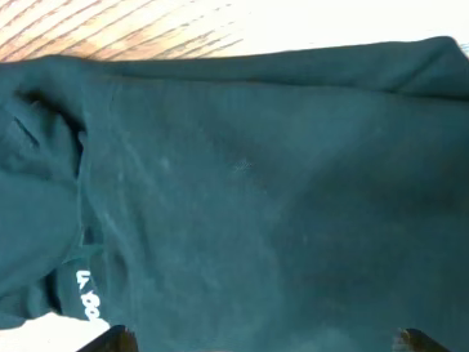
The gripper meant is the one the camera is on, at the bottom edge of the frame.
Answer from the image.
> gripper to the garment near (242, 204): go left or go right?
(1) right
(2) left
2
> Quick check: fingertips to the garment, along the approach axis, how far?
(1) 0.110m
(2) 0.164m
1
